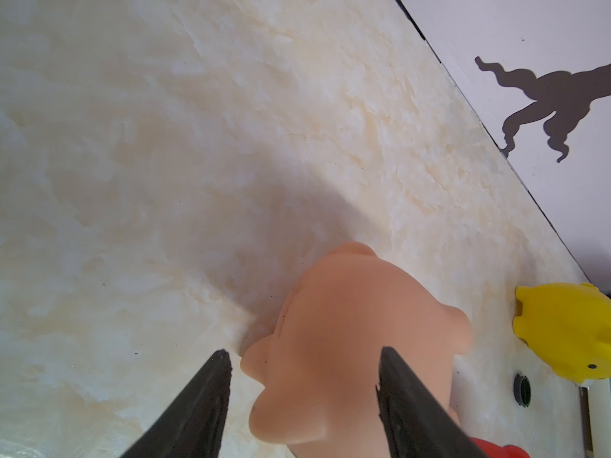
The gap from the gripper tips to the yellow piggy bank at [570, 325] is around 0.41 m.
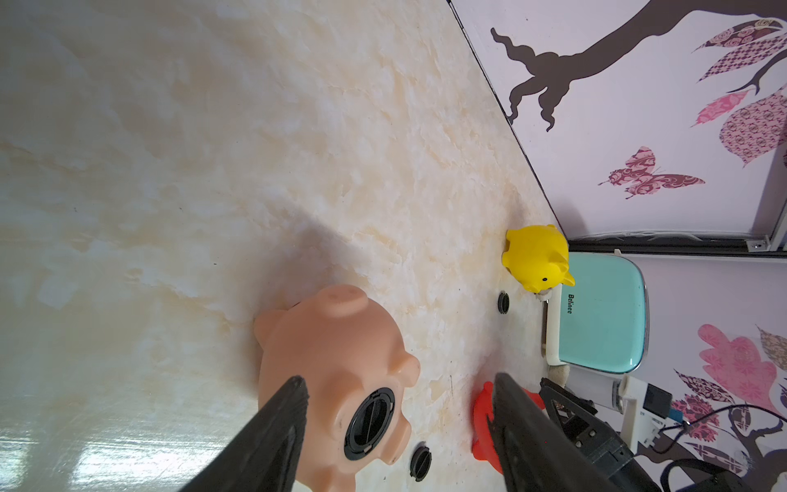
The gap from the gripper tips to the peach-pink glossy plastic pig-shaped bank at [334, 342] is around 0.08 m.
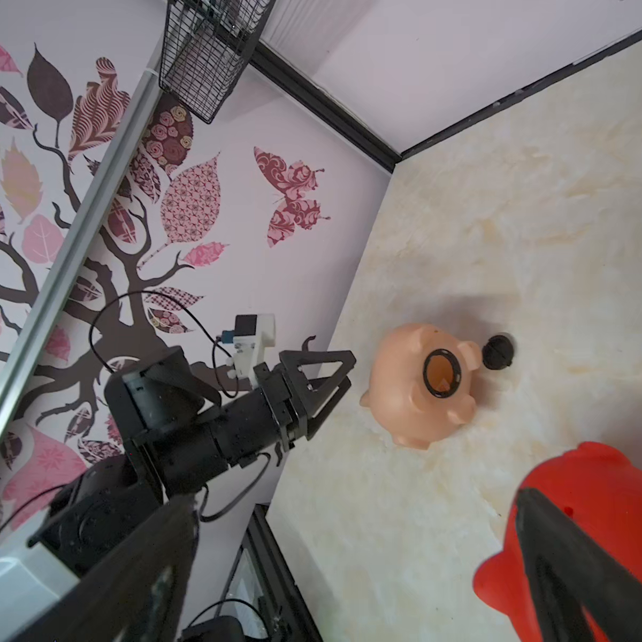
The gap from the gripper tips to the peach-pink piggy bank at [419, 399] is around 0.25 m.
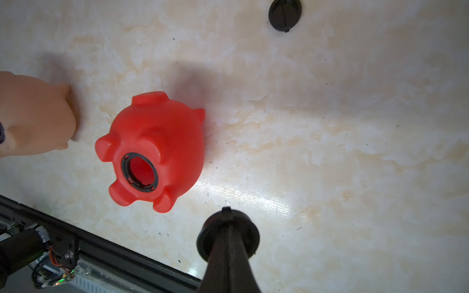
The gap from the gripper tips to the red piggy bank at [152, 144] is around 0.10 m.
